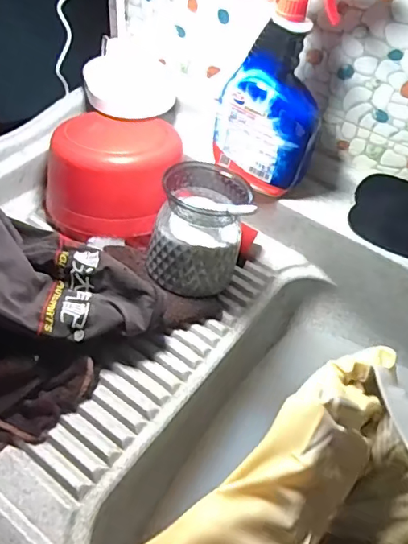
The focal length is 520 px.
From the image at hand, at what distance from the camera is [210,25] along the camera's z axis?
0.647 m

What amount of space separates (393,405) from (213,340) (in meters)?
0.200

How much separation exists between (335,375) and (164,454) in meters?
0.190

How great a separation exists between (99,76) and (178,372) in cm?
42.0

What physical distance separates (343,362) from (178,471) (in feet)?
0.730

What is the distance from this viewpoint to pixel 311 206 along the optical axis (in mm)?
648

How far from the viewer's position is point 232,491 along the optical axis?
38.8 cm

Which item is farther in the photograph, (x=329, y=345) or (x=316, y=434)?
(x=329, y=345)

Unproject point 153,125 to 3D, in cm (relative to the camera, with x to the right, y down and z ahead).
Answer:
(-6.6, -19.1, 65.8)

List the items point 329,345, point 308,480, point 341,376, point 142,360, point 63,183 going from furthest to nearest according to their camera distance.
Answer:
point 329,345
point 63,183
point 142,360
point 341,376
point 308,480

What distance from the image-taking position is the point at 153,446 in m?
0.500

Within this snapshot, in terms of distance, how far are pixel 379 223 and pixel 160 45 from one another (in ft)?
1.290

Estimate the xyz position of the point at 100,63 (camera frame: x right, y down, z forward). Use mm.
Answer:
(-144, -291, 695)

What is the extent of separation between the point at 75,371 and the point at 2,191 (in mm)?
274

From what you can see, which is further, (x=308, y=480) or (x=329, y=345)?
(x=329, y=345)

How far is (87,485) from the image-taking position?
45.2 cm

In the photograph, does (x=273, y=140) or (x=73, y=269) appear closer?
(x=73, y=269)

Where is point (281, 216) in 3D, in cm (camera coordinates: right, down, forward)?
(9.9, -7.2, 66.0)

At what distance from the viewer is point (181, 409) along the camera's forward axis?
529 mm

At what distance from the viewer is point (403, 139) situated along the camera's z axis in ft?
1.945

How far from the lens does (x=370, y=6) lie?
523 mm

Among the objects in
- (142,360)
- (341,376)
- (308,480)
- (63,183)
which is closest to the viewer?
(308,480)

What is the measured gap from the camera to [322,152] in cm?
66.2
